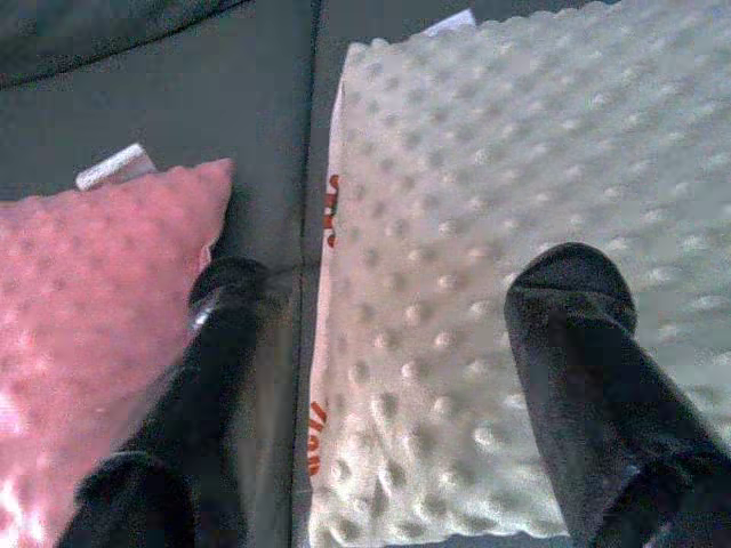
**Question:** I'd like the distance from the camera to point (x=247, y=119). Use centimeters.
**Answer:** Somewhere near 37.0 cm.

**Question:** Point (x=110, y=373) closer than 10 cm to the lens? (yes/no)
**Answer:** no

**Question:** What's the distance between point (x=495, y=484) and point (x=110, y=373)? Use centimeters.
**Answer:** 20.0 cm or so.

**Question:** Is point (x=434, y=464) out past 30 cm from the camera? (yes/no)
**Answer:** no

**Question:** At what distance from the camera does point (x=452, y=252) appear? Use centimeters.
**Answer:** 15.8 cm or so.

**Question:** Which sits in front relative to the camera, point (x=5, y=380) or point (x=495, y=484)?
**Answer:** Going with point (x=495, y=484).

